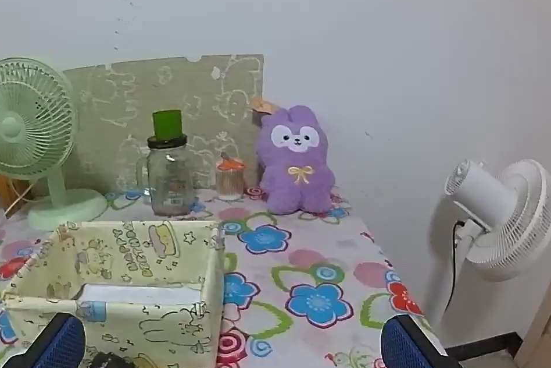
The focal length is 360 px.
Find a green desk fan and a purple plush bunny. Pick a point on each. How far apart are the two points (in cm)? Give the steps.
Green desk fan: at (23, 119), depth ≈ 48.7 cm
Purple plush bunny: at (297, 180), depth ≈ 62.6 cm
Difference in the image plane ≈ 45.8 cm
Depth difference = 62.6 − 48.7 = 13.9 cm
Straight-line distance = √(difference in the image plane² + depth difference²) = √(45.8² + 13.9²) = 47.9 cm
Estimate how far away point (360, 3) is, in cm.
62.2
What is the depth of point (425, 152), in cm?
75.5
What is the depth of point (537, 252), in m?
0.510
